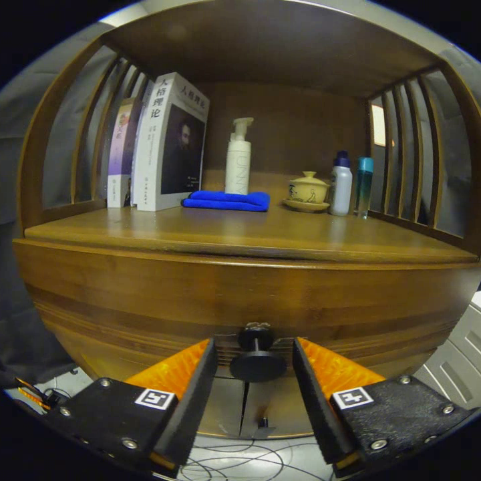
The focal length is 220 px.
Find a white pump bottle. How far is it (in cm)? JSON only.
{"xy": [238, 160], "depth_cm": 35.1}
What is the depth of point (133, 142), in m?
0.290
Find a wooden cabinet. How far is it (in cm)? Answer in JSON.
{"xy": [247, 294], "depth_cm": 14.4}
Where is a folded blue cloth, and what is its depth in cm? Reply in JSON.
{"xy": [226, 201], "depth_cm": 33.4}
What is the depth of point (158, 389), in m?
0.072
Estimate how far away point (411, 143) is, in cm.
26.8
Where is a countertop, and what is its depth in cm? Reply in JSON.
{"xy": [247, 237], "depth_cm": 16.8}
